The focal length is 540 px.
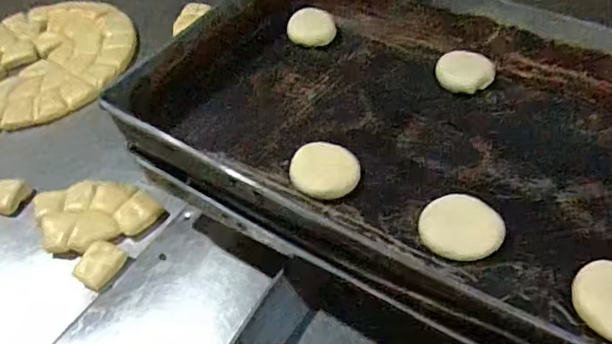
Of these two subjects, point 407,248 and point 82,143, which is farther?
point 82,143

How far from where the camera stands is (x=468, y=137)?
57.7cm

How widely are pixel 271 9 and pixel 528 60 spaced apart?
0.330 meters

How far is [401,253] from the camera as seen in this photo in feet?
1.571

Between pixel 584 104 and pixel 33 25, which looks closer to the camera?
pixel 584 104

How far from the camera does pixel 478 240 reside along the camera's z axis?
46.9 cm

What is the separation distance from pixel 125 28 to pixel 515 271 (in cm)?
78.9

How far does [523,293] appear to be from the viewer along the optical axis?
17.56 inches

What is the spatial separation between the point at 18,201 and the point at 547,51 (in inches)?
27.90

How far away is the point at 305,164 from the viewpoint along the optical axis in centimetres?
54.2

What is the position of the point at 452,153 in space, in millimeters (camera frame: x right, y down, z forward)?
(155, -19, 564)

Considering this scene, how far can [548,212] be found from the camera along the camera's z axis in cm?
51.1

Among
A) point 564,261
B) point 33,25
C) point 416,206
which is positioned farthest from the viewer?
point 33,25

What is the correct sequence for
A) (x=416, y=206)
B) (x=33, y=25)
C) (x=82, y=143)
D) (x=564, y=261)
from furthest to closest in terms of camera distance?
(x=33, y=25), (x=82, y=143), (x=416, y=206), (x=564, y=261)

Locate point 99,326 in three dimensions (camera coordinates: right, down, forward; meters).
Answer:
(-0.239, 0.180, 0.626)

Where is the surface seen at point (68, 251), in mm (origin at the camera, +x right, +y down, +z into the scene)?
(-299, 101, 680)

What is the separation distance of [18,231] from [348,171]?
0.476 meters

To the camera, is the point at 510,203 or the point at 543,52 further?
the point at 543,52

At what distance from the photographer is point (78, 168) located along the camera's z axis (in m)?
0.858

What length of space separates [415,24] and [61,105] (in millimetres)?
557

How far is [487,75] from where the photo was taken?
1.998 feet

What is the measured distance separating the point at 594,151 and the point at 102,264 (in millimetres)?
581

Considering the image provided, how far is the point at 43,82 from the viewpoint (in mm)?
890
